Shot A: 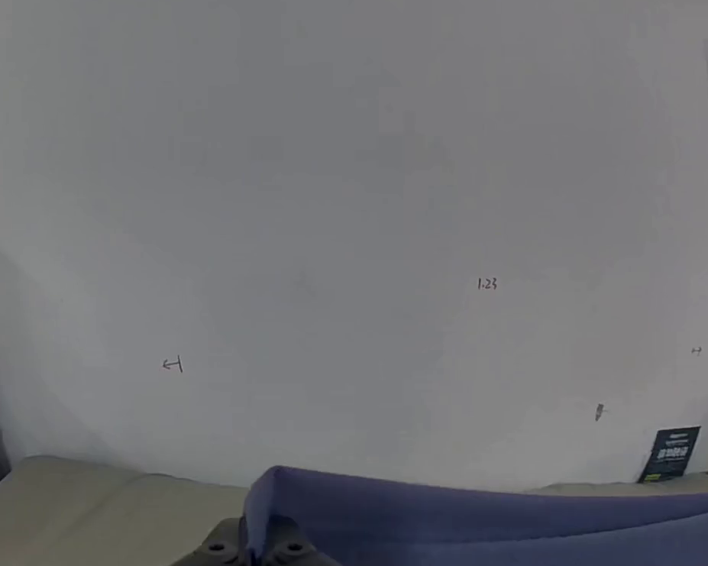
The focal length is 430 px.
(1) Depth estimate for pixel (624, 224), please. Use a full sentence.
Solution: The estimated depth of pixel (624, 224) from the camera is 811 millimetres.
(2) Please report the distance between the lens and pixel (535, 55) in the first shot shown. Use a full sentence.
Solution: Seen from the camera, pixel (535, 55) in the first shot shown lies at a depth of 730 millimetres.
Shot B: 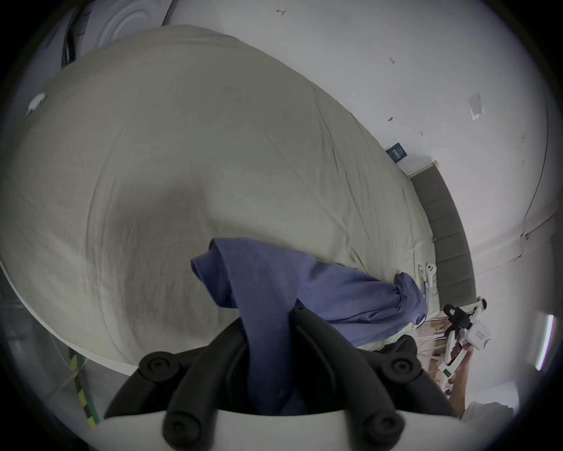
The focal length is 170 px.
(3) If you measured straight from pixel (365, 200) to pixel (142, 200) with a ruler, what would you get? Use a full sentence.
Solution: The segment joining pixel (365, 200) and pixel (142, 200) has a length of 497 millimetres.
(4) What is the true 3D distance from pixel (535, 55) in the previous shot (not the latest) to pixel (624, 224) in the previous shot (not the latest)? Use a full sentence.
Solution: The Euclidean distance from pixel (535, 55) in the previous shot (not the latest) to pixel (624, 224) in the previous shot (not the latest) measures 374 millimetres.
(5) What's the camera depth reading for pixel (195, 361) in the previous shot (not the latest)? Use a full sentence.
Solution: The camera sees pixel (195, 361) in the previous shot (not the latest) at a depth of 873 millimetres.
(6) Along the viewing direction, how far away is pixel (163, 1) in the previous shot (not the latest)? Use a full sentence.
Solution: The photo places pixel (163, 1) in the previous shot (not the latest) at a depth of 689 millimetres.
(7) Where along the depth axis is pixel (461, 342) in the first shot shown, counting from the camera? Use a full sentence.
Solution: Pixel (461, 342) in the first shot shown is at a depth of 868 millimetres.
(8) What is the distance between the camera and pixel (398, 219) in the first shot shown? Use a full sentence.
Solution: The photo places pixel (398, 219) in the first shot shown at a depth of 809 millimetres.
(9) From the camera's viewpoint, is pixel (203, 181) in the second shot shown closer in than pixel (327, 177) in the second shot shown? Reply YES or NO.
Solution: YES
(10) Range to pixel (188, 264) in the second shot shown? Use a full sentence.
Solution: Seen from the camera, pixel (188, 264) in the second shot shown lies at a depth of 157 millimetres.
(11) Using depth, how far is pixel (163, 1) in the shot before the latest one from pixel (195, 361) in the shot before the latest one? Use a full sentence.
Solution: The 3D distance between pixel (163, 1) in the shot before the latest one and pixel (195, 361) in the shot before the latest one comes to 761 millimetres.
